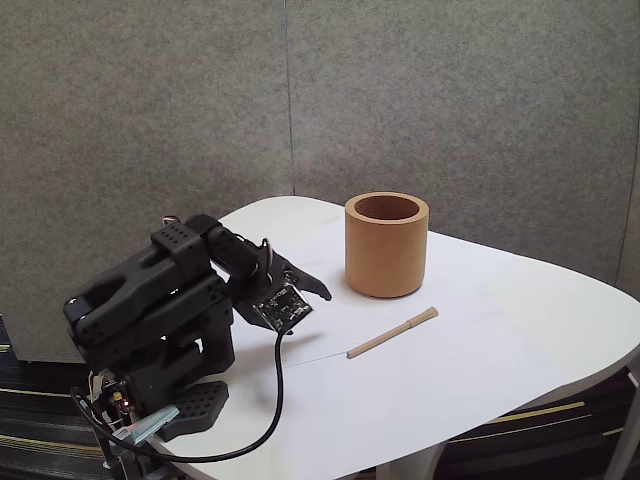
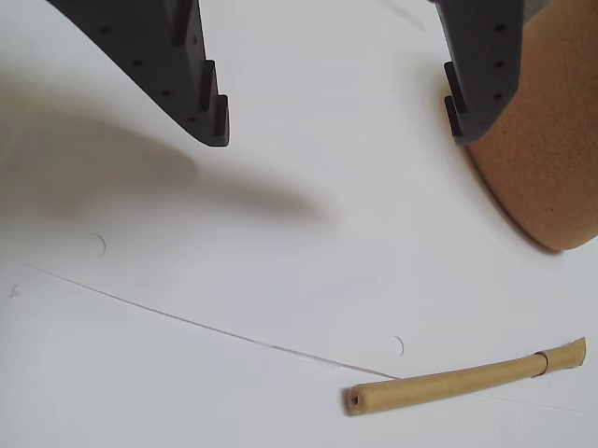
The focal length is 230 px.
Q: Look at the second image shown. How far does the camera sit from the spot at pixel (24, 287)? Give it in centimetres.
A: roughly 9.4 cm
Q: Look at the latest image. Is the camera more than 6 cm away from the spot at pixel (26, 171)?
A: yep
